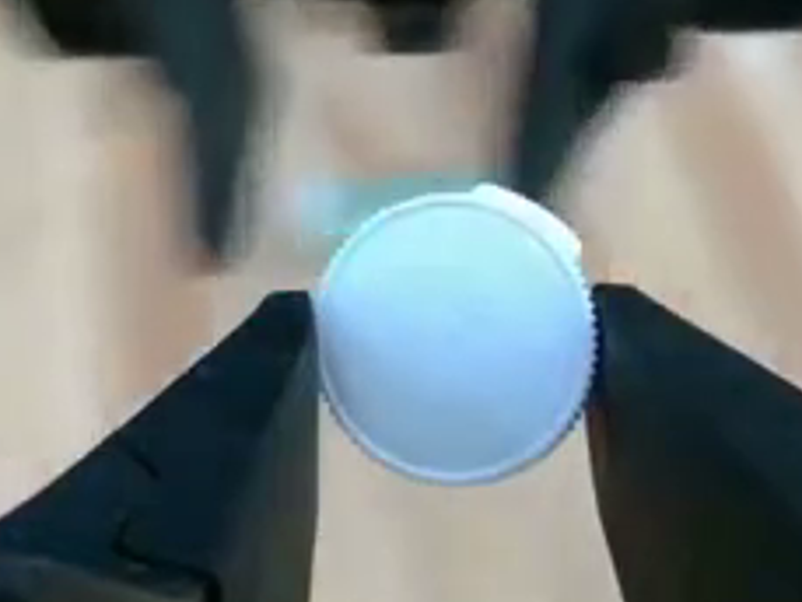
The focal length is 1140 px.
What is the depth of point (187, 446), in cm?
7.3
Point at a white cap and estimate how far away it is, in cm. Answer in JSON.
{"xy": [450, 299], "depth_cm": 9.7}
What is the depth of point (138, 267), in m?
0.392
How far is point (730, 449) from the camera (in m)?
0.073
